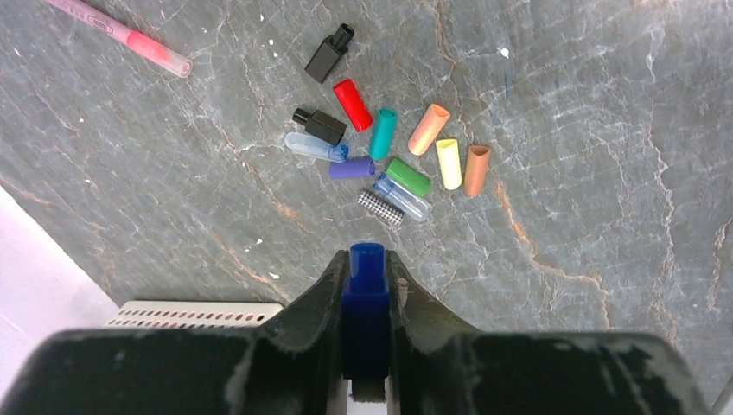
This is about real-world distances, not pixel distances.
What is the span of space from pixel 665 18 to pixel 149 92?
12.26 inches

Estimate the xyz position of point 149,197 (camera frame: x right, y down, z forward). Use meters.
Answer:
(-0.212, -0.011, 0.352)

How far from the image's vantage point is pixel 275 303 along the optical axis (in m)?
0.401

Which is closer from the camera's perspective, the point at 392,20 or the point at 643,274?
the point at 392,20

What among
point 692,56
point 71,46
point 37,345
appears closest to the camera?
point 692,56

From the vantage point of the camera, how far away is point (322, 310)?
8.5 centimetres

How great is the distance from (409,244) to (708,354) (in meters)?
0.236

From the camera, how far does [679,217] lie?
215mm

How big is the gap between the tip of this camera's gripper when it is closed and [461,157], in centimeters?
11.2

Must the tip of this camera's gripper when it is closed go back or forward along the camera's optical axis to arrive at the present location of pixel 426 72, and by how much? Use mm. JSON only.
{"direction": "forward", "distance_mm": 56}

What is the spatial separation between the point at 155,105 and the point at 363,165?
16.7 cm

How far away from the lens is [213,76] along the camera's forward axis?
24.6 centimetres

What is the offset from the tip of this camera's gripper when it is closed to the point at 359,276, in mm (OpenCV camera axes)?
(-2, 0, -44)

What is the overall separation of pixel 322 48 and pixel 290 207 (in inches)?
5.53

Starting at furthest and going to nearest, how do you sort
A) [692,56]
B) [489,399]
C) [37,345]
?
1. [37,345]
2. [692,56]
3. [489,399]

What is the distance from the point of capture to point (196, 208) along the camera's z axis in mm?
342

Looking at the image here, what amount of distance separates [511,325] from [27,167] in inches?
19.61

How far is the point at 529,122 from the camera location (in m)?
0.206

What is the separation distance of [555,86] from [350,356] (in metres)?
0.170

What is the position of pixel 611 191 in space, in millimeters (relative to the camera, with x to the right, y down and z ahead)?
(141, -10, 218)

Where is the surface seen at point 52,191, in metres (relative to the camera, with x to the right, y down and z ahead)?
(-0.344, -0.018, 0.397)

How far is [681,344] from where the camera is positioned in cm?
27.7

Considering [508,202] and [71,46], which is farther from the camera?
[71,46]

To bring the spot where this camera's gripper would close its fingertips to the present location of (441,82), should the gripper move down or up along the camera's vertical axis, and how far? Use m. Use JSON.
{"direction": "up", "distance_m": 0.088}

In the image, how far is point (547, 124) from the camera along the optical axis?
0.669 ft

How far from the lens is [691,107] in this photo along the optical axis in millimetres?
179

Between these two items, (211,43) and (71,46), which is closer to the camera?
(211,43)
